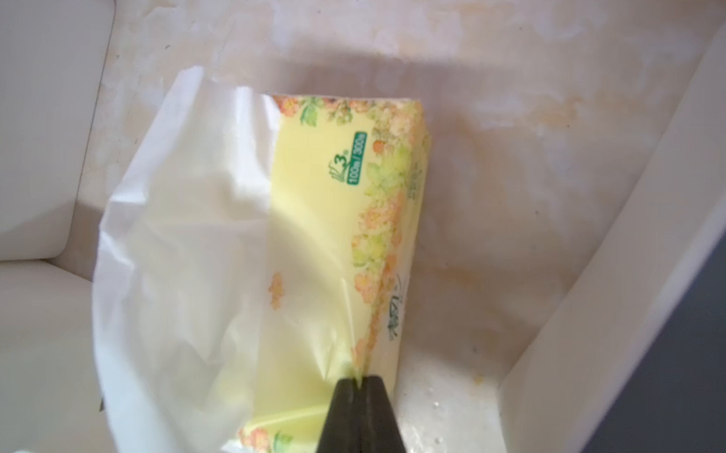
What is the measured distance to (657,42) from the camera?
11.8 centimetres

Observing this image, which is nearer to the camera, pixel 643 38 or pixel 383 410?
pixel 383 410

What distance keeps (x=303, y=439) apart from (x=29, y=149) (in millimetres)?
215

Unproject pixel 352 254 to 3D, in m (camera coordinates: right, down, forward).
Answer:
(-0.004, 0.008, 0.100)

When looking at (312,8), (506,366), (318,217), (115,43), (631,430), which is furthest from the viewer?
(115,43)

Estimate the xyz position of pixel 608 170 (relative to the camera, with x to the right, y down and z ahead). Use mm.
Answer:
(94, -20, 120)

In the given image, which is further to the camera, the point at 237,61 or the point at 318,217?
the point at 237,61

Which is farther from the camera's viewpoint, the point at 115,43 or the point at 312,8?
the point at 115,43

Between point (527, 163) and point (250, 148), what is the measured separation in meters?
0.11

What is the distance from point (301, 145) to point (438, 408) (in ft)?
0.38

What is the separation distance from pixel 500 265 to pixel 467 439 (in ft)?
0.23

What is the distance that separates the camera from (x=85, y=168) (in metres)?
0.20

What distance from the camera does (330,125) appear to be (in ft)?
0.34

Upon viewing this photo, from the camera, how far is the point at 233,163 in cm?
10.7

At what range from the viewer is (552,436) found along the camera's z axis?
75mm

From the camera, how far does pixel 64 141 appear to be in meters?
0.18

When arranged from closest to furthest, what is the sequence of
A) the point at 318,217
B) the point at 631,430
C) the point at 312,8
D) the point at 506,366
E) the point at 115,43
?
the point at 631,430
the point at 318,217
the point at 506,366
the point at 312,8
the point at 115,43

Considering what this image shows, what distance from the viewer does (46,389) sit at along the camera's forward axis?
15.2 centimetres

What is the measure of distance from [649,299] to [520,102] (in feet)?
0.29

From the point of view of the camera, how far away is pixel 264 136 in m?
0.11

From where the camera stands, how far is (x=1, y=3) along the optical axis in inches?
5.93

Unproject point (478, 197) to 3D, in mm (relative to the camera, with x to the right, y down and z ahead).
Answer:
(49, -11, 132)

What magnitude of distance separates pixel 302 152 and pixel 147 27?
0.564ft
